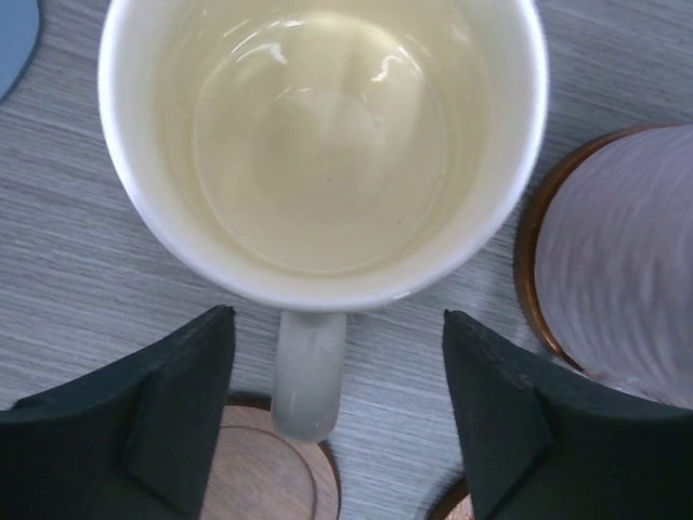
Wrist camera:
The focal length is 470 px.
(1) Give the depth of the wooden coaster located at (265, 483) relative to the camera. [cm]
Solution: 19.5
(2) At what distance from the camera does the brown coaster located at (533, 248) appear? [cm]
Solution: 18.6
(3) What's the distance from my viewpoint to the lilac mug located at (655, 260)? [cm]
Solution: 12.5
